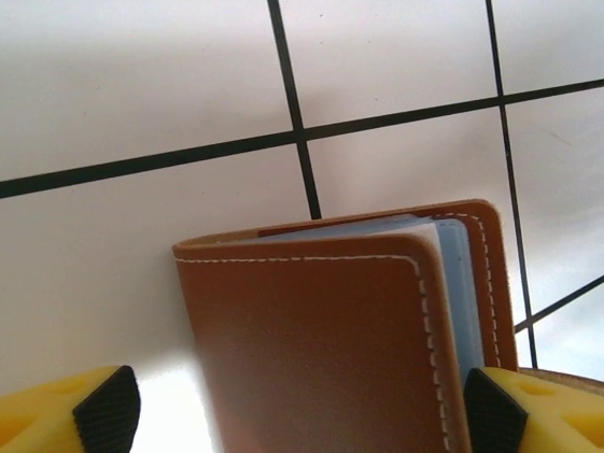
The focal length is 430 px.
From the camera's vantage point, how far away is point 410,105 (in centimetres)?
15.6

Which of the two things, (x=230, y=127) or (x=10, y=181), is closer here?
(x=10, y=181)

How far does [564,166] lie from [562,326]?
3.08 inches

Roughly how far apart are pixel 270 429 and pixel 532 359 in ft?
0.497

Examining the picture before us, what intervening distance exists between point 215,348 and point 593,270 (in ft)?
0.678

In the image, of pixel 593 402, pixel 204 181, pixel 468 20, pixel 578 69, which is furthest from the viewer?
pixel 578 69

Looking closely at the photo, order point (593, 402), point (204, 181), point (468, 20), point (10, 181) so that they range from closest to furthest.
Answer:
1. point (593, 402)
2. point (10, 181)
3. point (204, 181)
4. point (468, 20)

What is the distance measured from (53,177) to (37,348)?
0.042 meters

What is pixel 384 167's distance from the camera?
15.2 centimetres

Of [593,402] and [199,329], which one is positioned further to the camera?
[199,329]

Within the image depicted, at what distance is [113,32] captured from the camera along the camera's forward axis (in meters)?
0.108

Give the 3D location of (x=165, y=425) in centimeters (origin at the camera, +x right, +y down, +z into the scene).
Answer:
(-3.8, 5.6, 11.7)

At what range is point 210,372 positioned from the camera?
0.116m

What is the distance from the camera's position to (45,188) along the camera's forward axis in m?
0.101

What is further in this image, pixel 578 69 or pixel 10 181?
pixel 578 69

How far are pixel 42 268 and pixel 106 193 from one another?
0.077 feet

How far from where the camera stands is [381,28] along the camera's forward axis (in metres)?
0.149

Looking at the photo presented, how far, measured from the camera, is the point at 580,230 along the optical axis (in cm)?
21.3

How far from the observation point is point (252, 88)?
0.126 metres

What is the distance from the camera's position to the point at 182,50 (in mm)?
116

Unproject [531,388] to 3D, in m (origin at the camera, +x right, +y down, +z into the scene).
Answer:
(0.042, 0.030, 0.078)

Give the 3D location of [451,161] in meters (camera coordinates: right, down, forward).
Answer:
(0.059, -0.025, 0.168)

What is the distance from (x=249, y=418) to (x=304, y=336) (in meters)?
0.040
